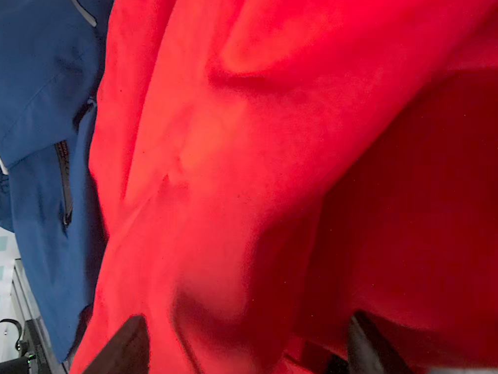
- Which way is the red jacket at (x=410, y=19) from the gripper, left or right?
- Right!
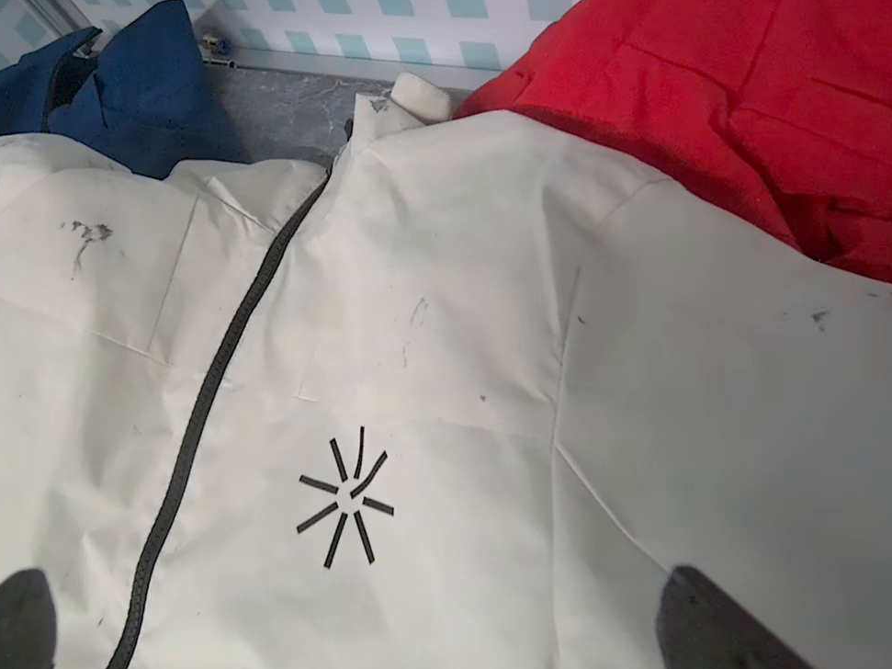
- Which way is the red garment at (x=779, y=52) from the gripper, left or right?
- Right!
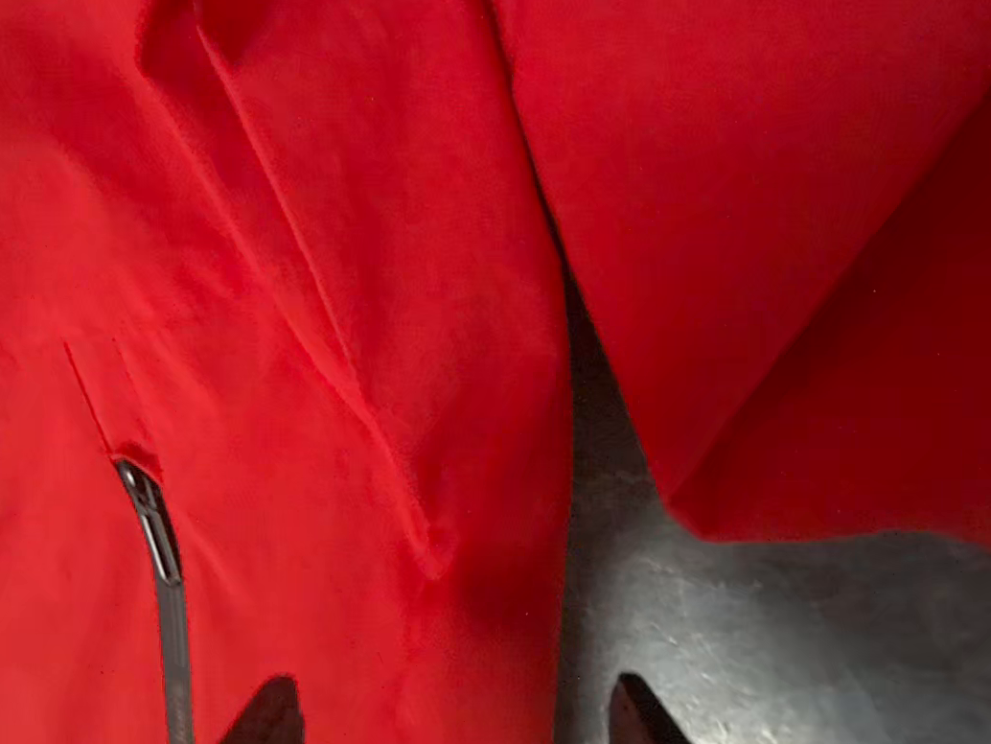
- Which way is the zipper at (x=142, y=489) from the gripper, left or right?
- Left!
